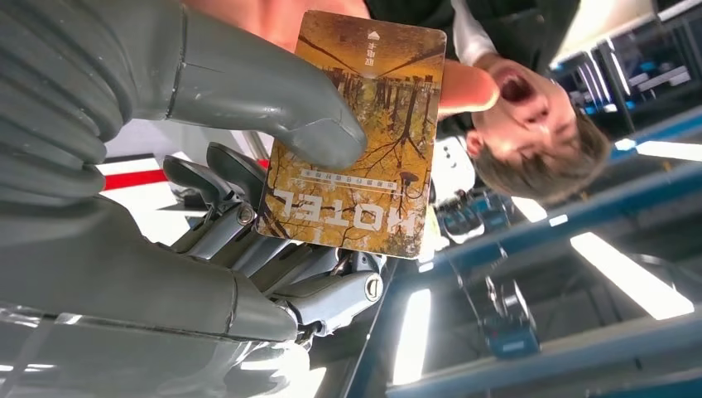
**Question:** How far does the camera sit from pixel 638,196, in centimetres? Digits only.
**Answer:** 306.8

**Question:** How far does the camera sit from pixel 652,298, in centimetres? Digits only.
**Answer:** 195.3

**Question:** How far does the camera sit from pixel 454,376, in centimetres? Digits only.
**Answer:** 223.6

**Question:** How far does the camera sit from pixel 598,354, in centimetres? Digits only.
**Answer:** 185.4

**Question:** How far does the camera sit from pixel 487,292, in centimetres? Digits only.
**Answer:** 205.5

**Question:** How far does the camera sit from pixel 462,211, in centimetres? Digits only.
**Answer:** 215.0

